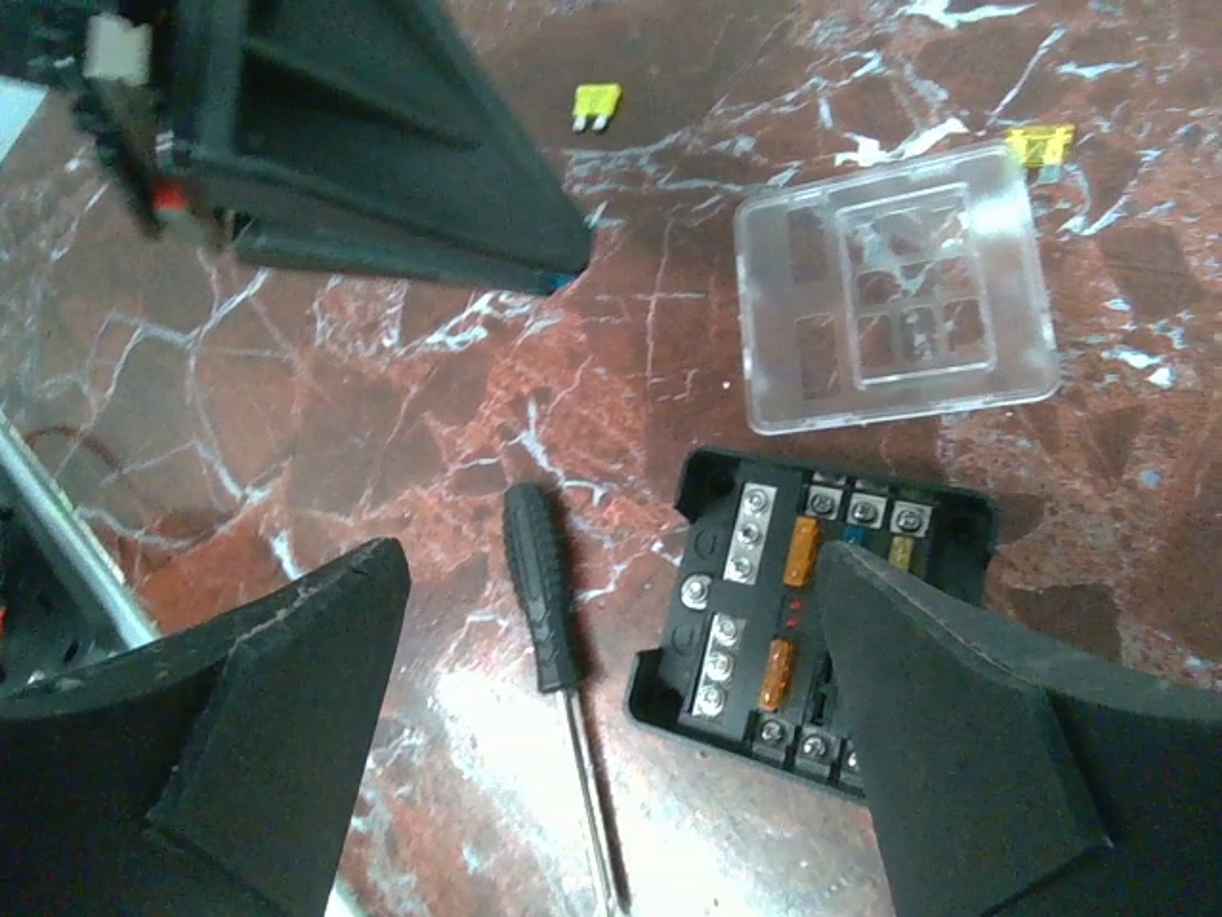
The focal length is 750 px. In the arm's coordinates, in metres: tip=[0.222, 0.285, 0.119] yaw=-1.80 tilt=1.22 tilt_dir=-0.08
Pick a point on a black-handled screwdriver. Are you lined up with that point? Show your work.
Black-handled screwdriver: pixel (541, 585)
Going straight down, the gripper lands at: (700, 604)
Offset right in the picture ≈ -0.058 m
Offset up in the picture ≈ 0.011 m
Picture right, in the arm's axes = (cos(yaw), sin(yaw)) = (cos(-1.80), sin(-1.80)) = (-0.227, -0.974)
Picture up, in the arm's axes = (-sin(yaw), cos(yaw)) = (0.974, -0.227)
Move = offset right × picture right + offset up × picture up = -0.058 × (-0.227, -0.974) + 0.011 × (0.974, -0.227) = (0.024, 0.054) m
Goal = tip + move = (0.222, 0.285) + (0.024, 0.054) = (0.246, 0.339) m
Distance to move = √(0.024² + 0.054²) = 0.059 m
Lined up (within 0.02 m)? 0.059 ≥ 0.02, so no
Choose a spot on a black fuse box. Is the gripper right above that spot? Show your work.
Black fuse box: pixel (787, 595)
Going straight down, the gripper lands at: (700, 604)
Offset right in the picture ≈ 0.025 m
Offset up in the picture ≈ 0.002 m
Picture right, in the arm's axes = (cos(yaw), sin(yaw)) = (cos(-1.80), sin(-1.80)) = (-0.227, -0.974)
Picture up, in the arm's axes = (-sin(yaw), cos(yaw)) = (0.974, -0.227)
Move = offset right × picture right + offset up × picture up = 0.025 × (-0.227, -0.974) + 0.002 × (0.974, -0.227) = (-0.004, -0.025) m
Goal = tip + move = (0.222, 0.285) + (-0.004, -0.025) = (0.218, 0.260) m
Distance to move = √((-0.004)² + (-0.025)²) = 0.025 m
Lined up (within 0.02 m)? 0.025 ≥ 0.02, so no
